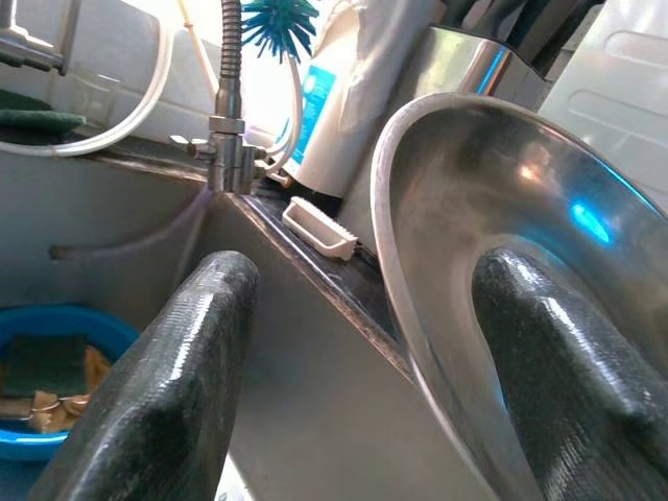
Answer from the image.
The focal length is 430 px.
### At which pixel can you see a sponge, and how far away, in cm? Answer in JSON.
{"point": [42, 365], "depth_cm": 38.2}

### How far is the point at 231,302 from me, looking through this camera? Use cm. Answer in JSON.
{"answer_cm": 7.7}

